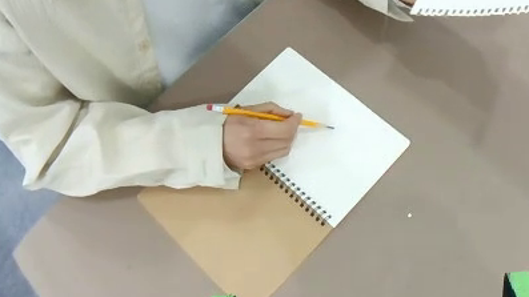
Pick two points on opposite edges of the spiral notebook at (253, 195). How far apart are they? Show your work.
Actual size ≈ 28.2 cm
Opposite edges: (192, 258), (352, 95)
Apparent size = √((352 - 192)² + (258 - 95)²) = 228 px
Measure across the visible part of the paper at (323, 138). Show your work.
Actual size ≈ 20.6 cm
Opposite edges: (257, 76), (372, 185)
Apparent size = √((372 - 257)² + (185 - 76)²) = 158 px
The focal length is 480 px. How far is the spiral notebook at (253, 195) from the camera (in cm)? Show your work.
Distance = focal length × actual size / apparent size = 480 × 28.2 / 228 = 59.4 cm
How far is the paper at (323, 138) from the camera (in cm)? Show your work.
Distance = focal length × actual size / apparent size = 480 × 20.6 / 158 = 62.6 cm
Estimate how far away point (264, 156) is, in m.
0.542
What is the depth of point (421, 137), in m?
0.586
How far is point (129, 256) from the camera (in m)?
0.551
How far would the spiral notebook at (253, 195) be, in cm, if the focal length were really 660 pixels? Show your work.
Distance = focal length × actual size / apparent size = 660 × 28.2 / 228 = 81.6 cm
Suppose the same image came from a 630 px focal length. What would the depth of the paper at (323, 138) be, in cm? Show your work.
Distance = focal length × actual size / apparent size = 630 × 20.6 / 158 = 82.1 cm
